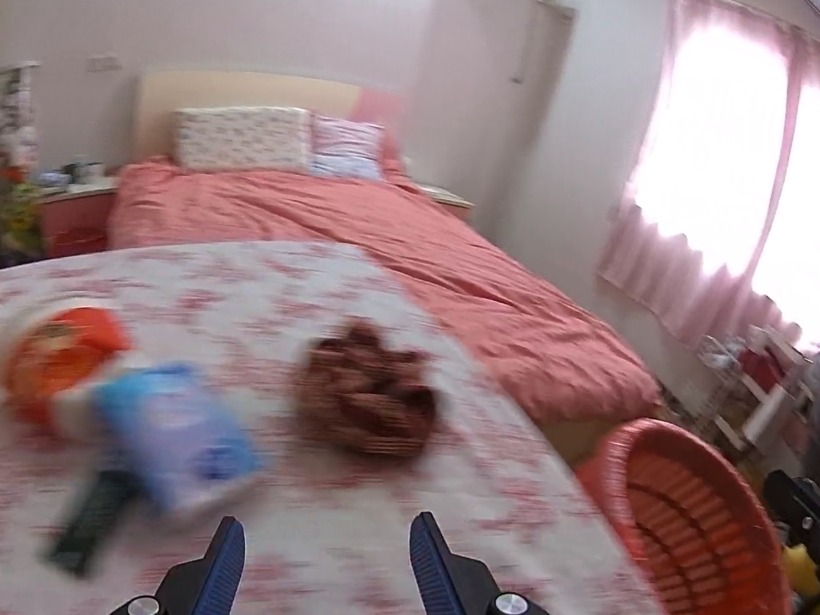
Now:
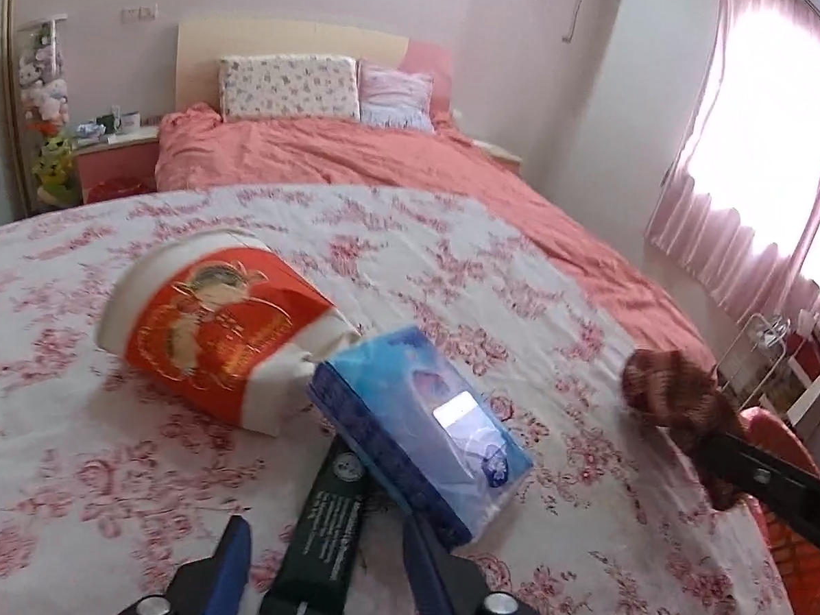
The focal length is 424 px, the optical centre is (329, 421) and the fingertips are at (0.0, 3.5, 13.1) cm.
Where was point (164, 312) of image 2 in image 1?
[24, 356]
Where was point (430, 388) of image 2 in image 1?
[169, 406]
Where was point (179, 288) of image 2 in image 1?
[35, 339]
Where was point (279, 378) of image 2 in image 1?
[78, 402]
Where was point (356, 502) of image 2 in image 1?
[120, 491]
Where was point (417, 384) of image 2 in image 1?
[151, 403]
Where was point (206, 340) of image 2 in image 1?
[45, 376]
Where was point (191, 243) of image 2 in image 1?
[49, 305]
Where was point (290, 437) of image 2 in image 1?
[102, 446]
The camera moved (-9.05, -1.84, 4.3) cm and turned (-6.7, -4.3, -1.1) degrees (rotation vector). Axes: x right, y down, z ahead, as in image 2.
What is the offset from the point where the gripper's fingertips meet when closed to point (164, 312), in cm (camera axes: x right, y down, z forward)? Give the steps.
In image 1: (24, 356)
Lens distortion: too large to triangulate
Depth by eye ≈ 14.5 cm
Right of the camera ≈ -6.1 cm
Down from the camera ≈ -4.0 cm
From the fingertips = (right, down, depth) − fingertips = (-6.1, -4.0, 14.5) − (0.0, 3.5, 13.1) = (-6.1, -7.5, 1.4) cm
Would the fingertips close on that exact spot? no
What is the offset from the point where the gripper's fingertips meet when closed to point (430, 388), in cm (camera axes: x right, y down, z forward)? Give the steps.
In image 1: (169, 406)
Lens distortion: small
Without the rotation = (169, 406) rotated by (6.7, 4.3, 1.1) degrees = (204, 354)
Parallax in x = 204 − 430 = -226 px
Pixels from centre = 204 − 329 = -125 px
Depth = (focal length × move right − pixels from centre × move ahead) ÷ parallax = (424 × (-9.05) − (-125) × 4.3) ÷ (-226) = (-3837.2 − (-537.5)) ÷ (-226) = -3299.7 ÷ (-226) = 14.6 cm
Right of the camera = (x − centre x) × depth ÷ focal length = (430 − 329) × 14.6 ÷ 424 = 3.5 cm
Down from the camera = (y − centre y) × depth ÷ focal length = (388 − 421) × 14.6 ÷ 424 = -1.1 cm
From the fingertips = (right, down, depth) − fingertips = (3.5, -1.1, 14.6) − (0.0, 3.5, 13.1) = (3.5, -4.6, 1.5) cm
Would the fingertips close on that exact spot? no
